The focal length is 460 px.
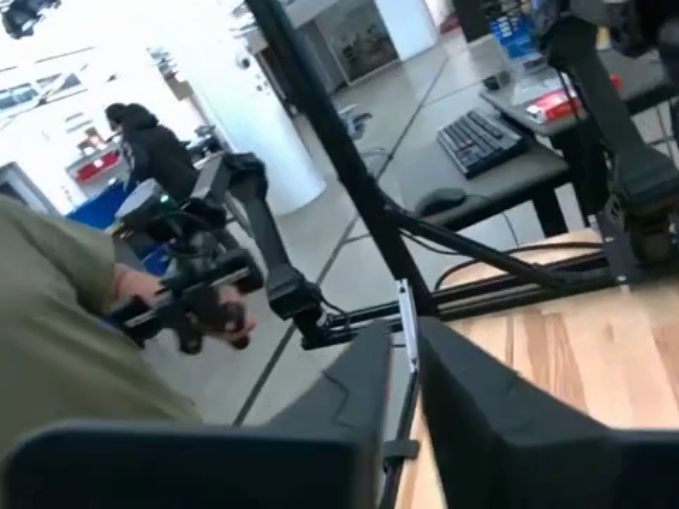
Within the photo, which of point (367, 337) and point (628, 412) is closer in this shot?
point (367, 337)

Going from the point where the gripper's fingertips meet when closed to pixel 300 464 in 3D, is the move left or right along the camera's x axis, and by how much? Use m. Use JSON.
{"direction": "left", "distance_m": 0.019}

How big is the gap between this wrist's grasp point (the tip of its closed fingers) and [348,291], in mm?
2764

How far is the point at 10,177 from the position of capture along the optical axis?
15.490 ft

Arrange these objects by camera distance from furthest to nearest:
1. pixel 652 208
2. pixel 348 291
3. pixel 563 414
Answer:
pixel 348 291 > pixel 652 208 > pixel 563 414

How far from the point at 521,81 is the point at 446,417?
1.297 m

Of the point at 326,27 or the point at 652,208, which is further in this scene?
the point at 326,27

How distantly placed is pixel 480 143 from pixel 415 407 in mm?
744

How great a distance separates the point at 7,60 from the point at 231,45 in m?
2.468

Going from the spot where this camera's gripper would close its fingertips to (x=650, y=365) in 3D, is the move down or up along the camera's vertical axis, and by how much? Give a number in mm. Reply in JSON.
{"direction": "down", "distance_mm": 114}

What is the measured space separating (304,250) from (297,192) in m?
1.081

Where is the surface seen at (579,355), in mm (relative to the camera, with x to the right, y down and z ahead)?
(319, 135, 591)

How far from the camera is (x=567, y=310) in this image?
26.32 inches

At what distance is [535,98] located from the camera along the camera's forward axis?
1031 mm

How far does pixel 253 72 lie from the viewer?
169.27 inches

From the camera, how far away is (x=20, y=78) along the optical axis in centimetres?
487.5

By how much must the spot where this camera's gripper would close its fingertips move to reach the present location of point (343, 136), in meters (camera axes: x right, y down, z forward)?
(-0.010, -0.190, 0.558)

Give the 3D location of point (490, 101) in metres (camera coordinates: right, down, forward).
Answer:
(0.423, -0.430, 1.263)

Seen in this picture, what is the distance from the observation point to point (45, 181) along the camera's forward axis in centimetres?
493.7

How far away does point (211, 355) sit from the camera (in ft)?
10.429

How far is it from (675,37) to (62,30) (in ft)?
19.790

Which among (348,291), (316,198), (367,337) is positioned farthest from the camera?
(316,198)

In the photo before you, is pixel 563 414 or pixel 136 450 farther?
pixel 563 414

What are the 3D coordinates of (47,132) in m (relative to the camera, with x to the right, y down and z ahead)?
(-3.110, -1.305, 5.002)

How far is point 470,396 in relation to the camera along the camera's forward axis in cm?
6.8

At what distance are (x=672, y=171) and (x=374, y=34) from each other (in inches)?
205.12

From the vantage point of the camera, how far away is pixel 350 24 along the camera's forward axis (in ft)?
16.873
